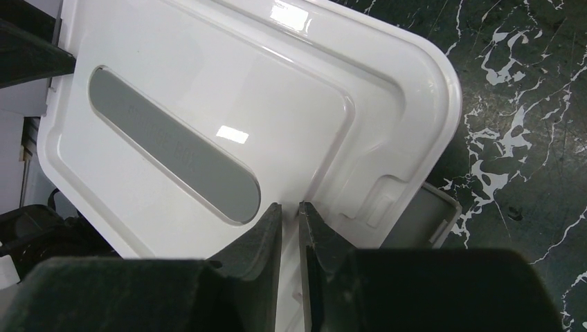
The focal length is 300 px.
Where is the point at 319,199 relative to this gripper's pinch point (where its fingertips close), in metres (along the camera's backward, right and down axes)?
(0.004, 0.020, -0.003)

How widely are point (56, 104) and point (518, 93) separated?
36.8cm

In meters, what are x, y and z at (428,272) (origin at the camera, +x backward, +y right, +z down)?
(-0.033, 0.015, 0.011)

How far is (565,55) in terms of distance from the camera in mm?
213

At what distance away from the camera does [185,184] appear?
187mm

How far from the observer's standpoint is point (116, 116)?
0.700 feet

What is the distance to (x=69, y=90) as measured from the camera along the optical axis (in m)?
0.241

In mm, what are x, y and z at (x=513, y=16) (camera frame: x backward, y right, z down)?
(-224, 166, -115)

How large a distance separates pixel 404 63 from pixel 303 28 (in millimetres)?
51

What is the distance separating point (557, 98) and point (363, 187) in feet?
0.627

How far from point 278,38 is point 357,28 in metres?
0.041

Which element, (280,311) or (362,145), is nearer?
(362,145)

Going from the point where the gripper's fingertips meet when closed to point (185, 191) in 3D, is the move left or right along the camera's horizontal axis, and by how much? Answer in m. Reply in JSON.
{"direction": "left", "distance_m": 0.060}

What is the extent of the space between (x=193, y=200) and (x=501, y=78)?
0.245 meters

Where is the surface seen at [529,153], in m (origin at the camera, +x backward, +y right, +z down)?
(-0.228, 0.180, -0.012)

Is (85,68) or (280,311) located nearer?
(280,311)

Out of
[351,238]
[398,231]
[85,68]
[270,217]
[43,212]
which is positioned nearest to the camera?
[270,217]

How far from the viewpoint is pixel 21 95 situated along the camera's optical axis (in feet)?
1.825

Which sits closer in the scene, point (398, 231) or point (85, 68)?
point (398, 231)

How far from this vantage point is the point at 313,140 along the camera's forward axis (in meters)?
0.144

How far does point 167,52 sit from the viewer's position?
0.186 metres

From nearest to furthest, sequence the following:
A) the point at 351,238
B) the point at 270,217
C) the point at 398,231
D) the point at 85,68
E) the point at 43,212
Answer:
1. the point at 270,217
2. the point at 351,238
3. the point at 398,231
4. the point at 85,68
5. the point at 43,212

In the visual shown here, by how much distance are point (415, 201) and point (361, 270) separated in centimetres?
13.2

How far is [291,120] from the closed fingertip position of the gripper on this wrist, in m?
0.042

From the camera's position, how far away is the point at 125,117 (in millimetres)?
209

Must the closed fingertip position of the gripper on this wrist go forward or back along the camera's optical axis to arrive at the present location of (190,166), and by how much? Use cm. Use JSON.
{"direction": "forward", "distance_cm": 3.4}

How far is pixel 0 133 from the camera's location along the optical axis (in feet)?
1.834
